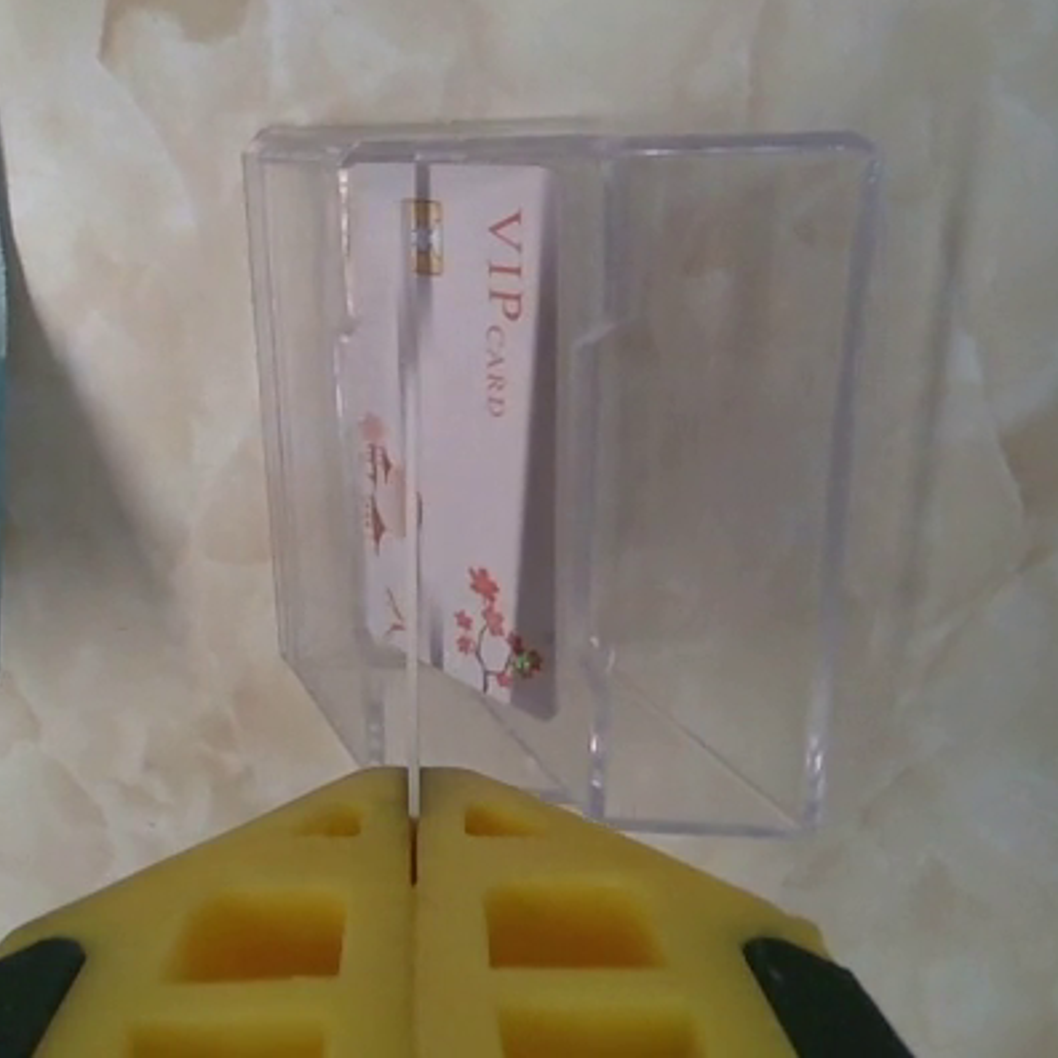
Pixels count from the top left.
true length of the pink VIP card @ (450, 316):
8.3 centimetres
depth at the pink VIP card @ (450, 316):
15.7 centimetres
